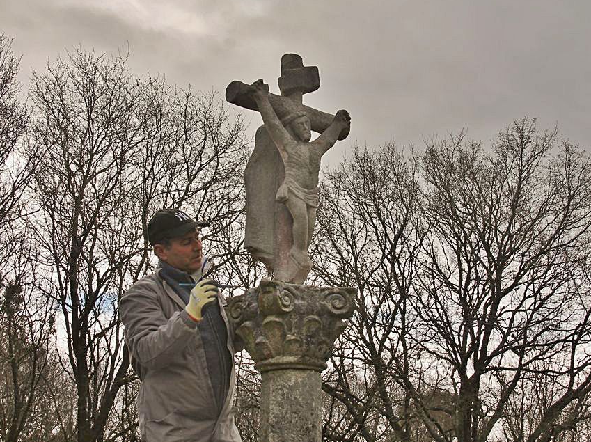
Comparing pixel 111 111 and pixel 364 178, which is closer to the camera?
pixel 111 111

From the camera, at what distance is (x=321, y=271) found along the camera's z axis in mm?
18210

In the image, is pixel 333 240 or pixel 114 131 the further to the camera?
pixel 333 240

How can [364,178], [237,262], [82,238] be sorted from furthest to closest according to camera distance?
[364,178] > [237,262] > [82,238]

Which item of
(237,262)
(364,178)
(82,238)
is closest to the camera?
(82,238)

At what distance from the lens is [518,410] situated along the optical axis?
59.0ft

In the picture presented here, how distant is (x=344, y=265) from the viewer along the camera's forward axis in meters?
19.0

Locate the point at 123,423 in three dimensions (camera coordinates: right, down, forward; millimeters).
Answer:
(-3463, 4079, 15191)

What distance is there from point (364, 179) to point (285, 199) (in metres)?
14.1

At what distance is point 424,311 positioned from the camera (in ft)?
60.9

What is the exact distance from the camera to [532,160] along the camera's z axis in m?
19.1

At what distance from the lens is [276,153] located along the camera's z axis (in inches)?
261

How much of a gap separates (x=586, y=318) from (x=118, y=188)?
10.7 meters

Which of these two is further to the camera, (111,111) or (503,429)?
(503,429)

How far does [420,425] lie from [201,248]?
50.0ft

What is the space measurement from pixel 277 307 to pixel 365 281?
13524 millimetres

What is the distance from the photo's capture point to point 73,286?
13.4 m

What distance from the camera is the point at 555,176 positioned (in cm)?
1866

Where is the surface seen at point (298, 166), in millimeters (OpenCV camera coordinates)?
(23, -462, 6333)

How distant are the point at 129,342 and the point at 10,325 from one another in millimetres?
10930

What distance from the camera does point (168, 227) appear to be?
3900 mm

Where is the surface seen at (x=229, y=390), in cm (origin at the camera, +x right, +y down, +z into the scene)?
(-33, 84, 374)

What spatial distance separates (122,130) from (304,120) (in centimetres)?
920
